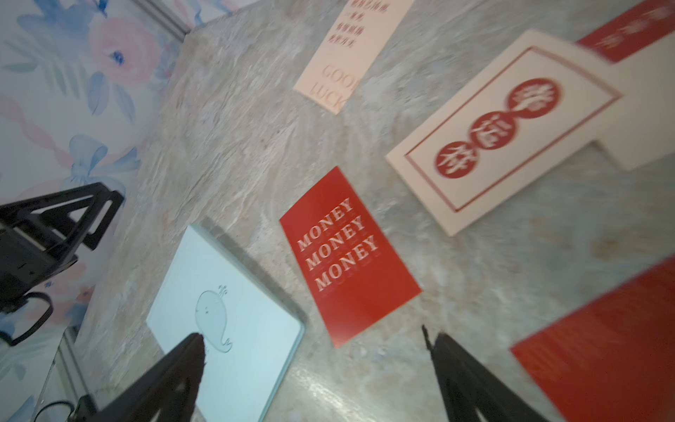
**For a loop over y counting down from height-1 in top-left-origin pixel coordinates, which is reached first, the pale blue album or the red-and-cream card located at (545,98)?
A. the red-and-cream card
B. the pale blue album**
B. the pale blue album

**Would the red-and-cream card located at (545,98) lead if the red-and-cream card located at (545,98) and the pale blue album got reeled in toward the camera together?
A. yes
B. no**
A. yes

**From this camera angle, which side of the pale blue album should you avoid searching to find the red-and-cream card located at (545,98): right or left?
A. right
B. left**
B. left

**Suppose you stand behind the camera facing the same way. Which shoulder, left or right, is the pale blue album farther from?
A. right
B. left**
A. right

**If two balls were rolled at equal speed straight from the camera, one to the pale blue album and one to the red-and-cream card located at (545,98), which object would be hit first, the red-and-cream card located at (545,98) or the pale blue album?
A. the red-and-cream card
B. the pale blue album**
A. the red-and-cream card

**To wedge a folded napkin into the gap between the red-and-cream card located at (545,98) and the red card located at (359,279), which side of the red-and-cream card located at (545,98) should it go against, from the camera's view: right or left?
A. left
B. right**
A. left

